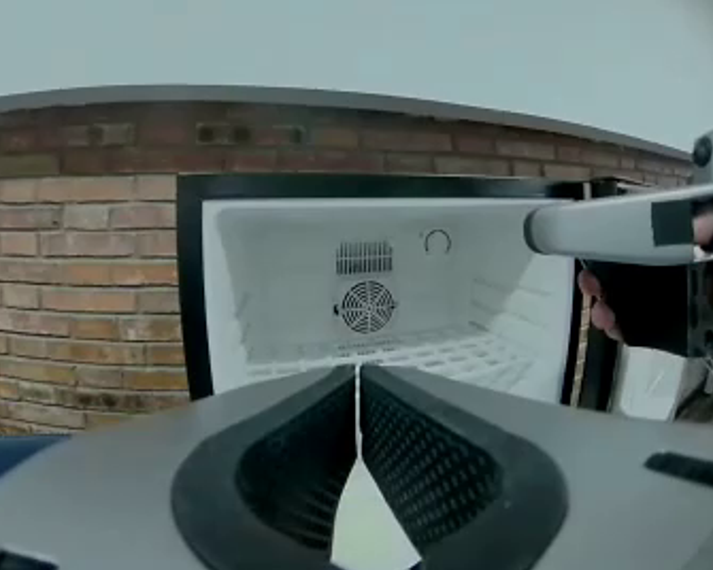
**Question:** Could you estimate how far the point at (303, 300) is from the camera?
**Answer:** It's about 46.0 cm away.

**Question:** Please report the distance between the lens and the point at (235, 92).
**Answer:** 46.6 cm.

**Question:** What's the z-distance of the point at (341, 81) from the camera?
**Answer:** I'd say 48.0 cm.

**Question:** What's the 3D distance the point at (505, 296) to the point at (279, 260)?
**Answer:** approx 31.8 cm

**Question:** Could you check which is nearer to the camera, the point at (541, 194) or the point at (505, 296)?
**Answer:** the point at (541, 194)

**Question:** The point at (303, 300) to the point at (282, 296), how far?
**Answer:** Estimated: 3.1 cm.

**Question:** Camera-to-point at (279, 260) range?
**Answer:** The camera is 44.3 cm from the point at (279, 260).

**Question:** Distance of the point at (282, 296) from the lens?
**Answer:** Estimated at 45.2 cm.

